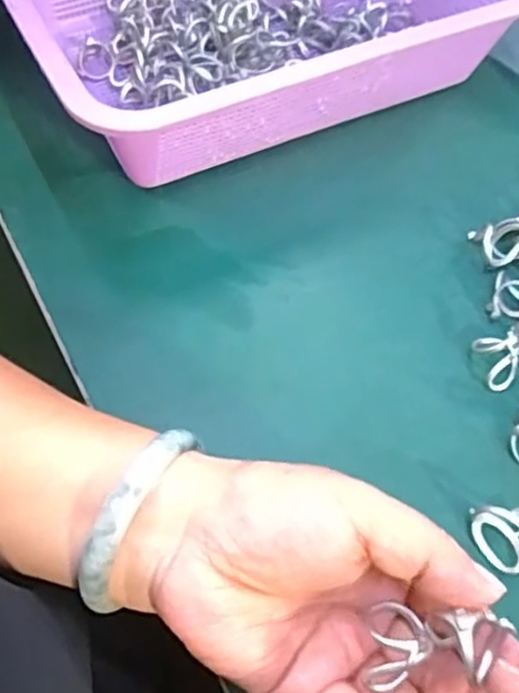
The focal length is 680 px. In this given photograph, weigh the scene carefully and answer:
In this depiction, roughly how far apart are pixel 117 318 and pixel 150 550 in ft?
0.492

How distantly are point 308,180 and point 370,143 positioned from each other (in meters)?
0.055

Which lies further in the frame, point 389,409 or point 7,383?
point 389,409

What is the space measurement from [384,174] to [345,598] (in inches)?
10.26

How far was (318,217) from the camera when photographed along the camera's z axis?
1.278 feet

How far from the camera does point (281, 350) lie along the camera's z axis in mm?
347

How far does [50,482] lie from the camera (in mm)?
234

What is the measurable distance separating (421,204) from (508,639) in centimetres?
24.9

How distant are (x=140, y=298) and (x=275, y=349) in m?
0.076

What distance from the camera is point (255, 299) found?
1.181ft

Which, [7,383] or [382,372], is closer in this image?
[7,383]

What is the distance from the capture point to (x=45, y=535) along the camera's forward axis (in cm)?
23.3

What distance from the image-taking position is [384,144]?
0.426 metres

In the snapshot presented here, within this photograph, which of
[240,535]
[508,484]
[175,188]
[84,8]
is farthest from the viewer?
[84,8]

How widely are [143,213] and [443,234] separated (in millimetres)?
173

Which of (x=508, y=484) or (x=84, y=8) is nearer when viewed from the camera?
(x=508, y=484)

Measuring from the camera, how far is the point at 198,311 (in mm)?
354

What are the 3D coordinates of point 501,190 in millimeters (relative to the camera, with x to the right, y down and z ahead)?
(145, -95, 410)

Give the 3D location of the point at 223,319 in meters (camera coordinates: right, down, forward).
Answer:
(-0.019, -0.014, 0.353)

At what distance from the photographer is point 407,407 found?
0.338 metres

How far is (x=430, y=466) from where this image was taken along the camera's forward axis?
0.327m

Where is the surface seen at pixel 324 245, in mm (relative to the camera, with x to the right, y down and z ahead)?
(36, -57, 379)

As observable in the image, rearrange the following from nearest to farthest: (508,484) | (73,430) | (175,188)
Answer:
(73,430), (508,484), (175,188)
